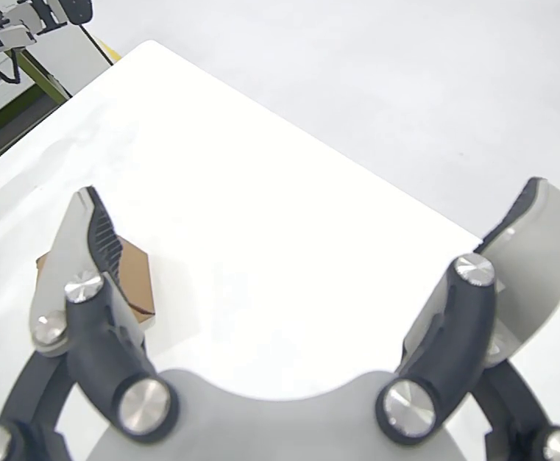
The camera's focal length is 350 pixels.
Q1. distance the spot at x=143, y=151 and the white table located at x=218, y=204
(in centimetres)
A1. about 19.0 centimetres

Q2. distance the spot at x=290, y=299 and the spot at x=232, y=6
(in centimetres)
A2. about 211.8 centimetres

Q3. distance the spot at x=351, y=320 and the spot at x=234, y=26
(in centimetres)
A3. about 193.7 centimetres

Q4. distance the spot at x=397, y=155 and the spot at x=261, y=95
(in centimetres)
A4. about 66.1 centimetres

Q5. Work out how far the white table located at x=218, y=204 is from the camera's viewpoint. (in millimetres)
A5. about 435 millimetres

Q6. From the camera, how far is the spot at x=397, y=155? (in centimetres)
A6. about 108.1 centimetres

